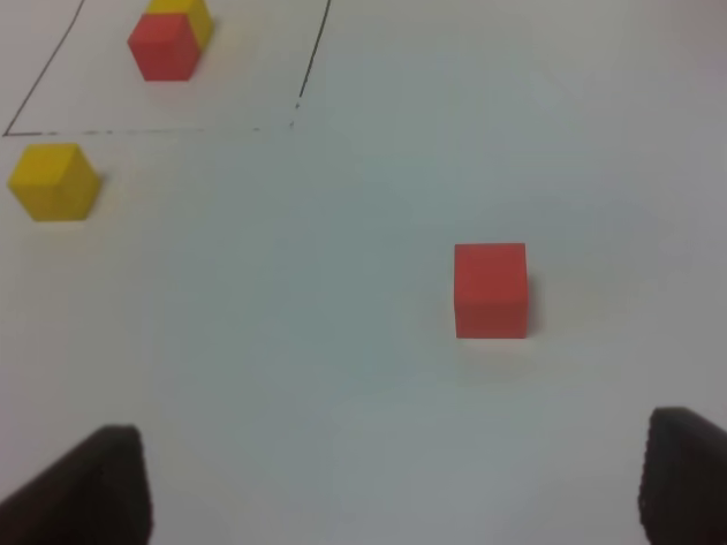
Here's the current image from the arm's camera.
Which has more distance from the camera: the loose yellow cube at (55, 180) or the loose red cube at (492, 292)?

loose yellow cube

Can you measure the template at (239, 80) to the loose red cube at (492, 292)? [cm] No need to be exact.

33

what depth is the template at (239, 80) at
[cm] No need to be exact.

60

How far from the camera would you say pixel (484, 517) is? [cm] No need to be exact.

34

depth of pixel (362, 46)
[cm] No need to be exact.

61

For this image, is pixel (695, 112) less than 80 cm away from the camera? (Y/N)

Y

